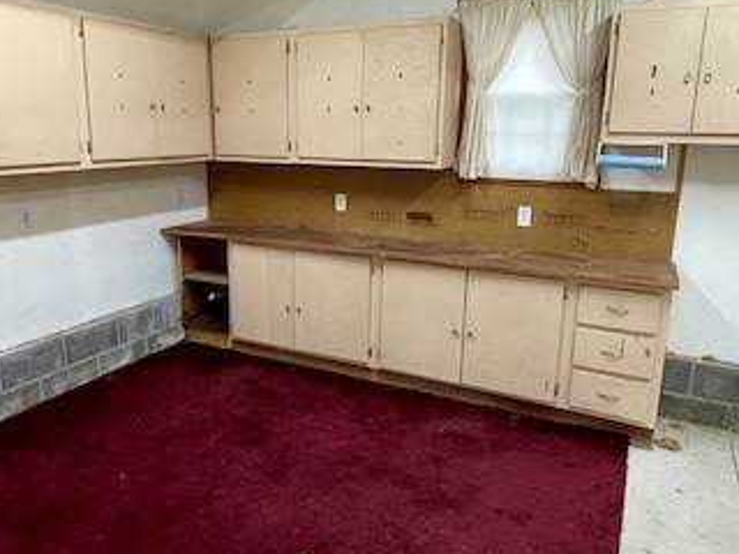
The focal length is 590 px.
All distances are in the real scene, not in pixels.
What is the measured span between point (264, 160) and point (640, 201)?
236 cm

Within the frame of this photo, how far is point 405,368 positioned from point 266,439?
0.99 meters

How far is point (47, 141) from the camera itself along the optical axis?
300 cm

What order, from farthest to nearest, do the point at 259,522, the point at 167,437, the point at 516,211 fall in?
1. the point at 516,211
2. the point at 167,437
3. the point at 259,522

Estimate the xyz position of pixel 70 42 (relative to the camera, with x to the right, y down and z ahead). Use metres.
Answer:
(-1.61, -1.26, 3.04)

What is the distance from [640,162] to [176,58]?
2.84 meters

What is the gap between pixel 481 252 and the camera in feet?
11.9

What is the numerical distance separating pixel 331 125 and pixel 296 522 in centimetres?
236

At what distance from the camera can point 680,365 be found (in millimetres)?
3486

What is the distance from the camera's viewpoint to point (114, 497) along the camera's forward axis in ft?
8.55

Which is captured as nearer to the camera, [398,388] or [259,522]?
[259,522]

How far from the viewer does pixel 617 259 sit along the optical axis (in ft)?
11.5

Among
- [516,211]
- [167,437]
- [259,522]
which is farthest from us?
[516,211]

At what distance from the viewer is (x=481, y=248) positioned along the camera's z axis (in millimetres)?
3738

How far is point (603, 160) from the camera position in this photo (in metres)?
3.27

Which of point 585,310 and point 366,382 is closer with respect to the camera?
point 585,310

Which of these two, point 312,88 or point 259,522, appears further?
point 312,88

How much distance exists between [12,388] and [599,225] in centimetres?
350

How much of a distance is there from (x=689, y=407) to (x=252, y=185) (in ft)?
10.5

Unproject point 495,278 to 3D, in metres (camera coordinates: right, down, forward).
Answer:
(0.69, 0.00, 3.36)

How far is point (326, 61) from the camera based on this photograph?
3.67m

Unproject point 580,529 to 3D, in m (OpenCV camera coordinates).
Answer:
(0.87, 1.05, 2.56)

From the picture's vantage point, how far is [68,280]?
3.62 meters
